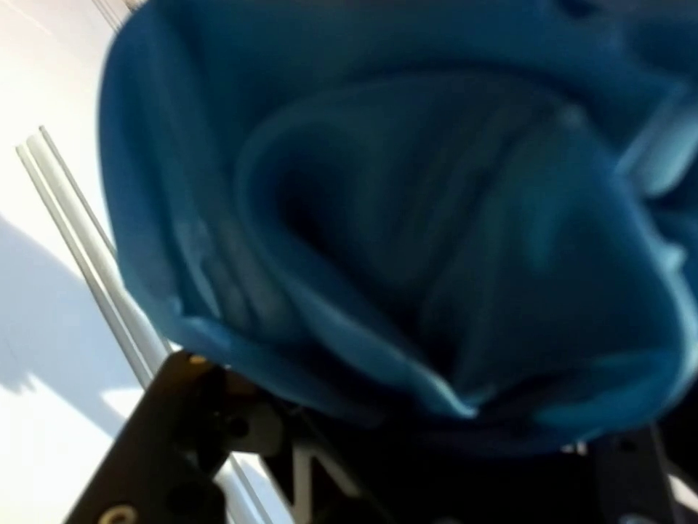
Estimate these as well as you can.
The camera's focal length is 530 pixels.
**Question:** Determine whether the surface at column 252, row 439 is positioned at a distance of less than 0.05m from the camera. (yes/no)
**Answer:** no

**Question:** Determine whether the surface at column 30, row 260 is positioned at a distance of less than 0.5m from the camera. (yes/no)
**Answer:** yes

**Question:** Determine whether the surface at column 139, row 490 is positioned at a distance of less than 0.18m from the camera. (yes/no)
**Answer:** yes

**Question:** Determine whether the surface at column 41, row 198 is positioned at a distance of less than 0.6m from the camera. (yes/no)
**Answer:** yes

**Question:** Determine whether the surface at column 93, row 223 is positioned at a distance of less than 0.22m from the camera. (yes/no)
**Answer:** no

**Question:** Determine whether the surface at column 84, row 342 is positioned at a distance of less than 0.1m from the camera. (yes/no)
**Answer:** no

